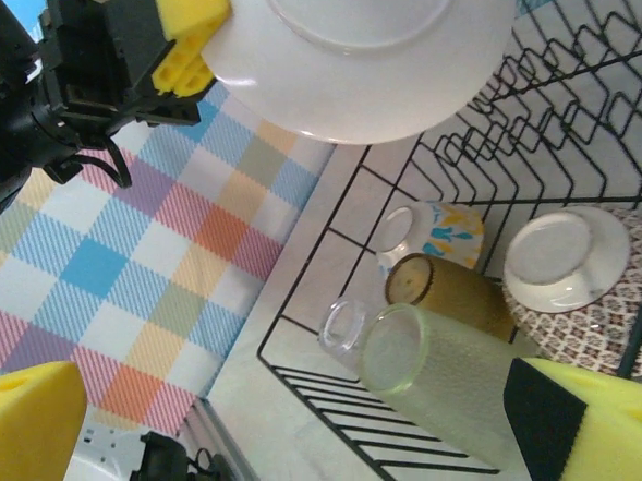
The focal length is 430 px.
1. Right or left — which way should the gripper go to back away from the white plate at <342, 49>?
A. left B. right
A.
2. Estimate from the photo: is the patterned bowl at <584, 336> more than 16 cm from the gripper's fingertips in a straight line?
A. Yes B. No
A.
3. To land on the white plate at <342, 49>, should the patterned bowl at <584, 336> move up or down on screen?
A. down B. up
B.
